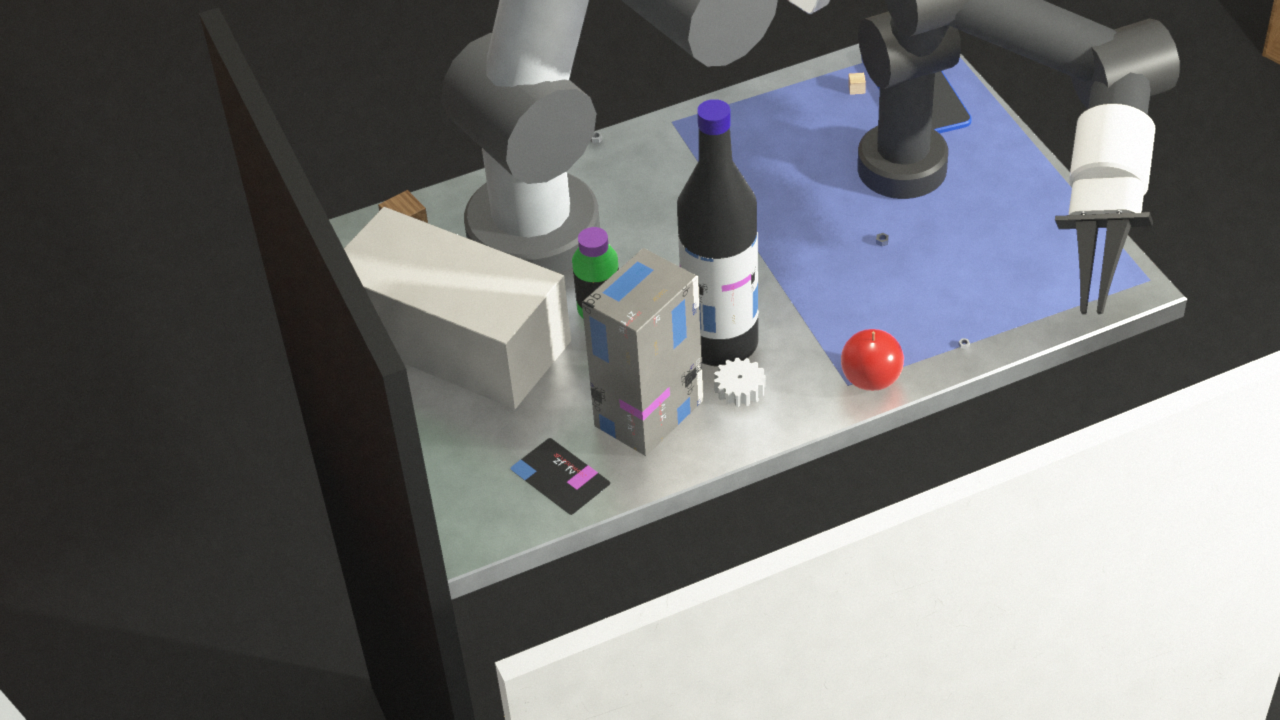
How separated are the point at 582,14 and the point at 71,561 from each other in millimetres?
1437

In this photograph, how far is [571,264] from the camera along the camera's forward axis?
7.081 ft

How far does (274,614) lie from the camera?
116.00 inches

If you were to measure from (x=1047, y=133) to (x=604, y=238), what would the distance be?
67.49 inches

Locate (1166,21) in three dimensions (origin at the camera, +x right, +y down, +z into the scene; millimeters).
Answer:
(964, -620, 3767)

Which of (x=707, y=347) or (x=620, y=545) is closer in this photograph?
(x=707, y=347)

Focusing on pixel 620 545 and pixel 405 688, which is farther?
pixel 620 545

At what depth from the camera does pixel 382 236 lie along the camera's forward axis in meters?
2.08

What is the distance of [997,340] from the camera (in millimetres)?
2064

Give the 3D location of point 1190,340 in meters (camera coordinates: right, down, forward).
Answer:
(0.862, -0.031, 3.221)

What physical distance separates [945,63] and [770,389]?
386 millimetres

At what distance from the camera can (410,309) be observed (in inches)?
79.16

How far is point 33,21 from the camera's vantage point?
3942mm

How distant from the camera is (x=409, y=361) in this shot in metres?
2.08

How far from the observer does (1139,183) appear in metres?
1.95

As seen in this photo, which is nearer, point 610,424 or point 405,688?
point 610,424

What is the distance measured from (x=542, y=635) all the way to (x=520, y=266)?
987mm
